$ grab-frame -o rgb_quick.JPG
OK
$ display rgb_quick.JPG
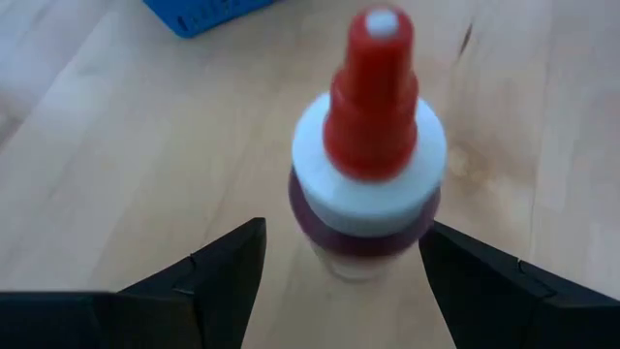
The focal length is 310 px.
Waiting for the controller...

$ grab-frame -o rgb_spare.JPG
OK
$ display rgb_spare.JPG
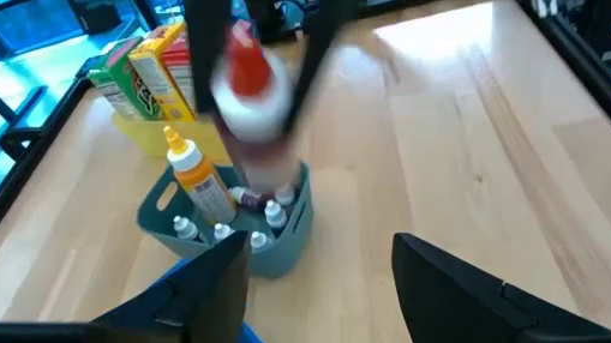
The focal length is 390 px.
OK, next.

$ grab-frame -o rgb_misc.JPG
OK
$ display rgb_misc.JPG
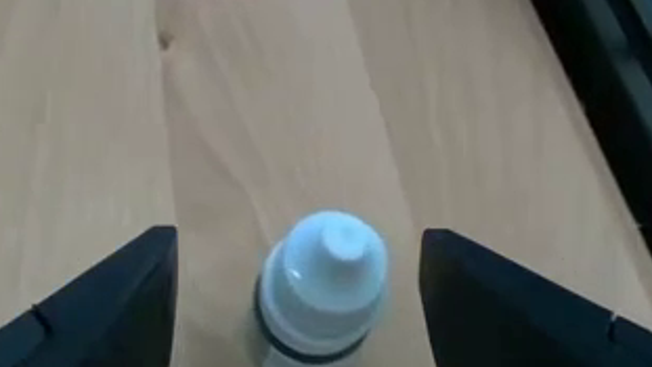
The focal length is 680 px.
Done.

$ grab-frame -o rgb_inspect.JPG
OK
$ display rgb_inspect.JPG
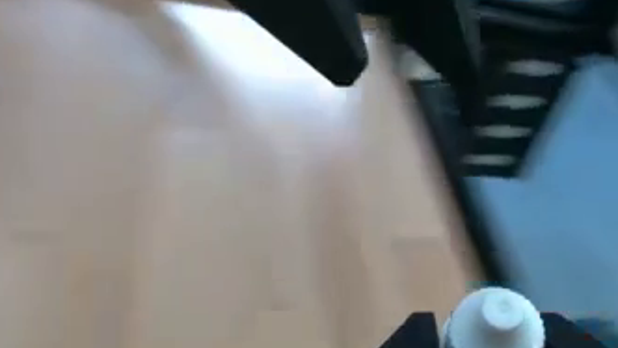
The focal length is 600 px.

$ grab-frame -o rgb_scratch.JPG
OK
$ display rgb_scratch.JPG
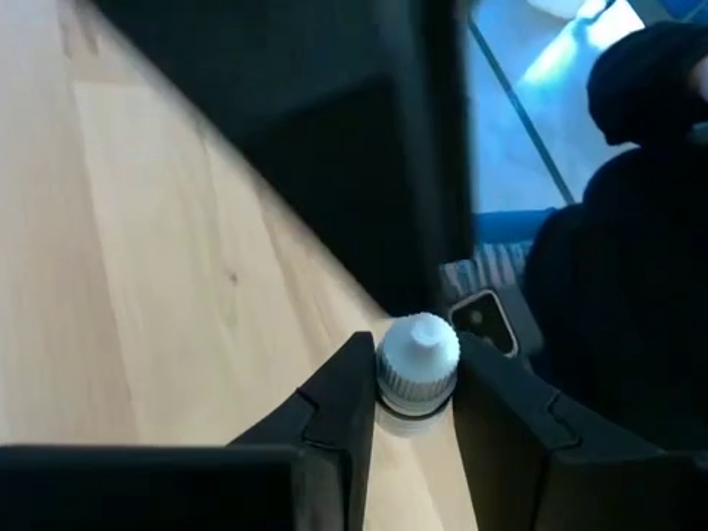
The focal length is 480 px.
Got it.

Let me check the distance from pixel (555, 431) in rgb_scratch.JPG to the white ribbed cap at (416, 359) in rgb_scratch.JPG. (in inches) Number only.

1.1

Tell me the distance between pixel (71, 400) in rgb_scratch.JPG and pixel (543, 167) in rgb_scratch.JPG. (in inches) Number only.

82.8

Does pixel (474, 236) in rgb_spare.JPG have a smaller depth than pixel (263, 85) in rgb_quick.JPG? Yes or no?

no

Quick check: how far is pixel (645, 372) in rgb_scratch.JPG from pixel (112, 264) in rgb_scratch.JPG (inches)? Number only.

24.9

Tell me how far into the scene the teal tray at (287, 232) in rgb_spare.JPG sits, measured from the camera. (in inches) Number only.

12.2

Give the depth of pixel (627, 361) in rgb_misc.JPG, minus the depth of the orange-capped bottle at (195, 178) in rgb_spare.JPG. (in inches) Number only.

-10.7

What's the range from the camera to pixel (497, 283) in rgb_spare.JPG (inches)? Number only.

3.0

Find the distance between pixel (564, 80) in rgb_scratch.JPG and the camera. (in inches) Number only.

100.9

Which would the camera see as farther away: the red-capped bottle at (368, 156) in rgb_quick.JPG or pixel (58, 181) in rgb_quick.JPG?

pixel (58, 181) in rgb_quick.JPG

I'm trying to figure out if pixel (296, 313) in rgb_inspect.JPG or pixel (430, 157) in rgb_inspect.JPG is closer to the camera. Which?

pixel (296, 313) in rgb_inspect.JPG

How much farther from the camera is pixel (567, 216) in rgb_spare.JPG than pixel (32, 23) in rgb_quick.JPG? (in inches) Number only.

3.7

